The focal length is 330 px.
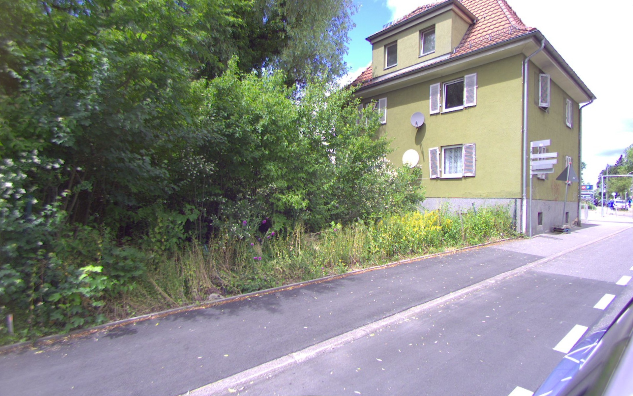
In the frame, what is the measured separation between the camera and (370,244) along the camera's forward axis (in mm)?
7473

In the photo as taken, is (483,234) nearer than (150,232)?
No

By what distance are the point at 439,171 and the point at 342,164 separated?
738 centimetres

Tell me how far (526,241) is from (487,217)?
1.35 metres

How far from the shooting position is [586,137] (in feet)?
57.5

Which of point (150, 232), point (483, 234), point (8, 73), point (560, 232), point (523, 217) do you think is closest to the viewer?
point (8, 73)

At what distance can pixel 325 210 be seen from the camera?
7.74 meters

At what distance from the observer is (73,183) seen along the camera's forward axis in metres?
4.53

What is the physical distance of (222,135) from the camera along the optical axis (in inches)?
233

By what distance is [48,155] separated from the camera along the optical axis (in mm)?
3667

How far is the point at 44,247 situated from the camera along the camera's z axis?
350 centimetres

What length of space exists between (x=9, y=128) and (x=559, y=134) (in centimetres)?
1841

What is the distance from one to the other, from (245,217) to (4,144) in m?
3.23

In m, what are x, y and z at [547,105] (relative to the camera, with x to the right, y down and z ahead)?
(9.85, -3.57, 13.69)

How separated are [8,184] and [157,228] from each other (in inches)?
77.7

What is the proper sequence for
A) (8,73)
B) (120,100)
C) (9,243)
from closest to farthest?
(9,243) < (8,73) < (120,100)

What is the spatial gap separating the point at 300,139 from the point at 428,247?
420 cm

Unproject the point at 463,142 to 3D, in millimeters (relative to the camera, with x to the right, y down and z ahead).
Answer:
(6277, -2062, 13572)

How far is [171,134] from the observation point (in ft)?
16.1

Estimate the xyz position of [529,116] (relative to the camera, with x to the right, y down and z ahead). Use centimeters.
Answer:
(812, -279, 1221)

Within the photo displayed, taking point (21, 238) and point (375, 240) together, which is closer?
point (21, 238)

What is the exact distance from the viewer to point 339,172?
8.72 m

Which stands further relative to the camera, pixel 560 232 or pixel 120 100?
pixel 560 232
